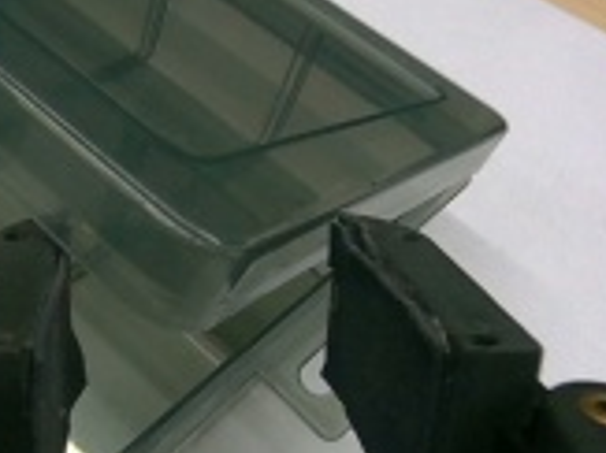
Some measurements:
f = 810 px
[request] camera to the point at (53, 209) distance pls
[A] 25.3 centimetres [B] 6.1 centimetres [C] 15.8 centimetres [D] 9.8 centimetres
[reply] D
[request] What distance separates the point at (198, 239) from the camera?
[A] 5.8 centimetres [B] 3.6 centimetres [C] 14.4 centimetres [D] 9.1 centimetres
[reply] D
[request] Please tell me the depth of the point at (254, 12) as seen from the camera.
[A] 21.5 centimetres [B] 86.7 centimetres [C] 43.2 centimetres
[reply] A
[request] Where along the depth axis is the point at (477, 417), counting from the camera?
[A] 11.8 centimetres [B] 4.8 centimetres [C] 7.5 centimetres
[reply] C
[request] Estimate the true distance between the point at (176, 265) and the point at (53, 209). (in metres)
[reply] 0.018 metres
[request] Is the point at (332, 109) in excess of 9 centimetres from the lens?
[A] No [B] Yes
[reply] B
